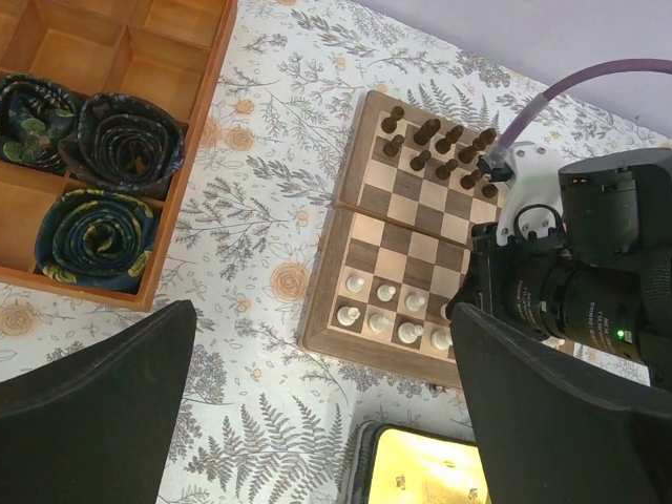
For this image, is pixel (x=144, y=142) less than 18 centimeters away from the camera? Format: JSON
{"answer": false}
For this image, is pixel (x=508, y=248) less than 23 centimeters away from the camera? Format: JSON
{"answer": false}
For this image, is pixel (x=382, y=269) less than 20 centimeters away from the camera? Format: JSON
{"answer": false}
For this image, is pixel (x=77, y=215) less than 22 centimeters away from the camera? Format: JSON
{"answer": false}
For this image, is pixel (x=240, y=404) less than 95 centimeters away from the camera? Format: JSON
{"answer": true}
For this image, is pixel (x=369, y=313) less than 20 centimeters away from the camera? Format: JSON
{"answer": false}
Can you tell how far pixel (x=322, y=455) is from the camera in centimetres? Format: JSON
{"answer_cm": 41.4}
